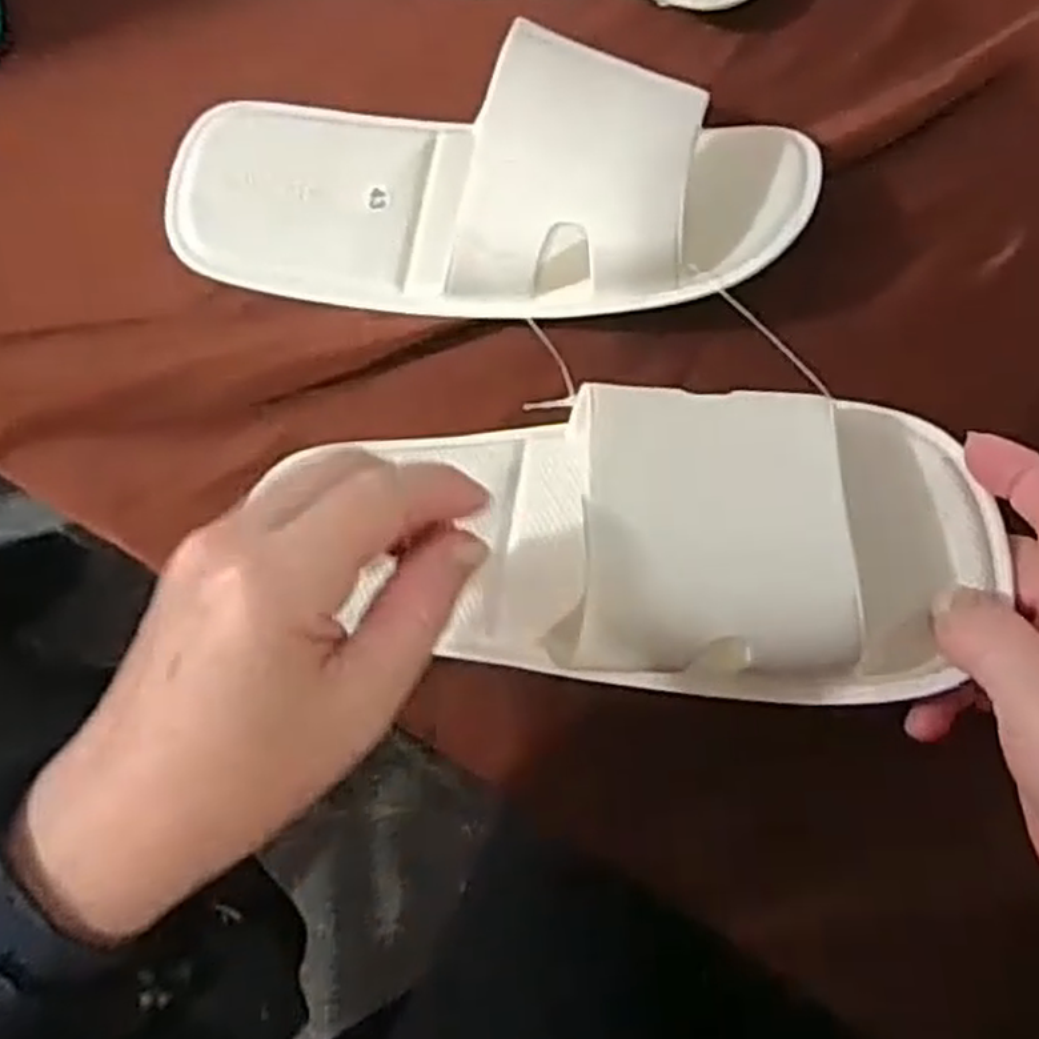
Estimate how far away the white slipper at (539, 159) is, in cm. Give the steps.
Edge pixels: (167, 176), (821, 176)
True span parallel to the image plane ~ 27.5 cm
Span in pixels = 821 - 167 = 654 px
Focal length ~ 1000 px
Depth = focal length * true span / span in pixels = 1000 * 27.5 / 654 = 42.0 cm
